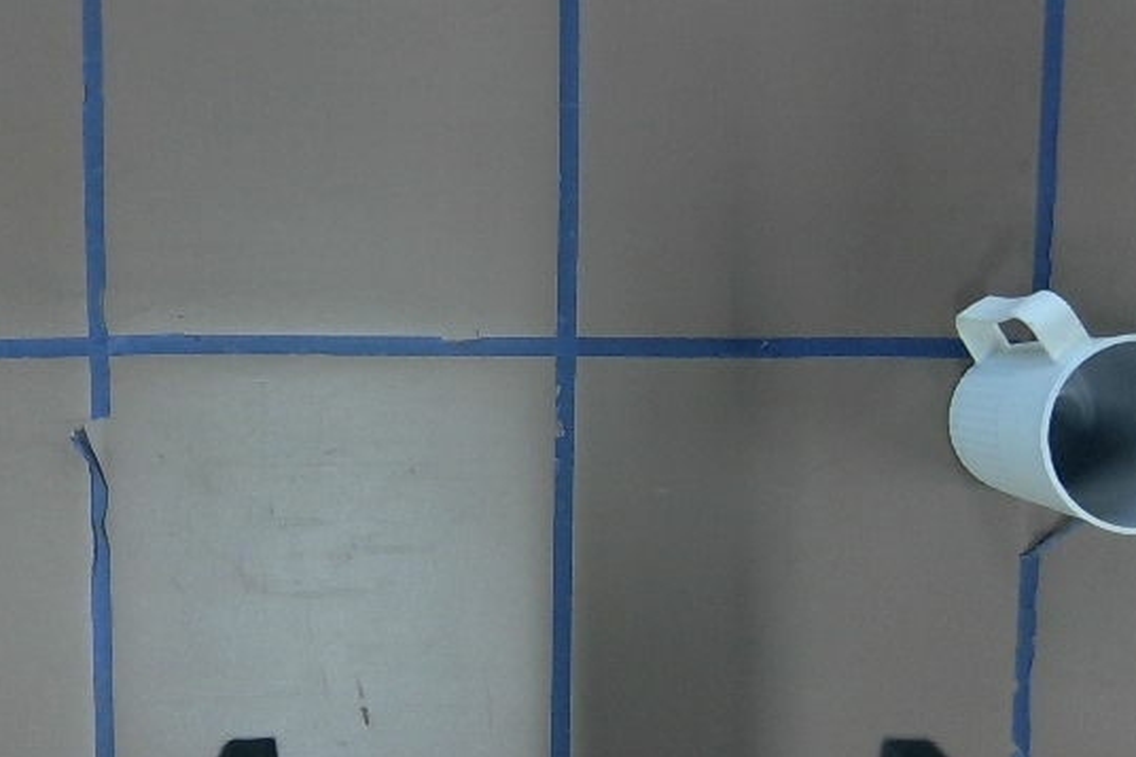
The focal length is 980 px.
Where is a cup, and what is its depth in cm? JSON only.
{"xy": [1033, 395], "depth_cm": 42.5}
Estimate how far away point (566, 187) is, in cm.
49.6
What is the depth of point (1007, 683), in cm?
51.1
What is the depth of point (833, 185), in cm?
49.5
